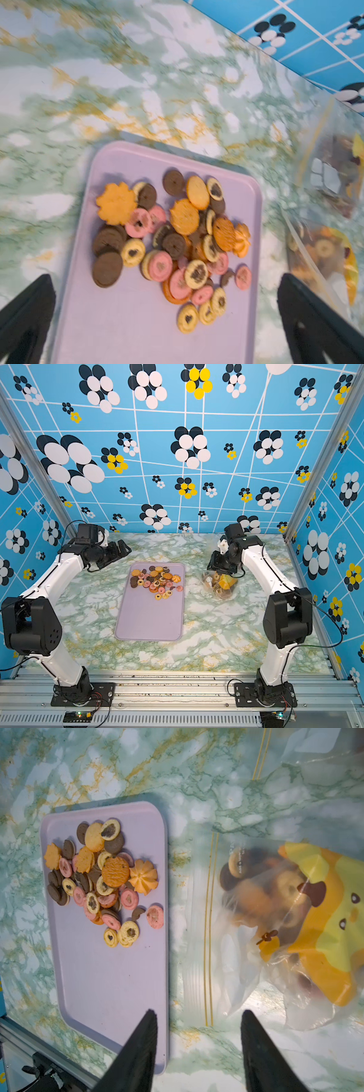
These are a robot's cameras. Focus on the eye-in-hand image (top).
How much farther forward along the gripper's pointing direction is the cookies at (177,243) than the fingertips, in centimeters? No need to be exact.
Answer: Roughly 14 centimeters.
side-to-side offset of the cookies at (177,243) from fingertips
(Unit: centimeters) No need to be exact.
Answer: Should be 2 centimeters to the right.
